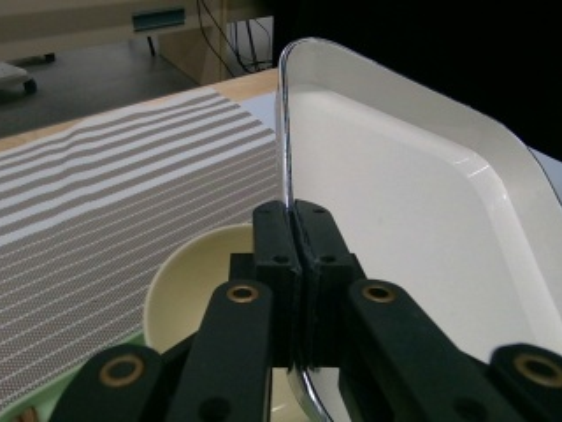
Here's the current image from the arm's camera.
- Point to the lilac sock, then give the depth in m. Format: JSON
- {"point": null, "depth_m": null}
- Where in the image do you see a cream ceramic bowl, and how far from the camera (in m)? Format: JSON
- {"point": [197, 282], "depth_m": 0.240}
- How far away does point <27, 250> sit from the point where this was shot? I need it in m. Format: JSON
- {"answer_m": 0.286}
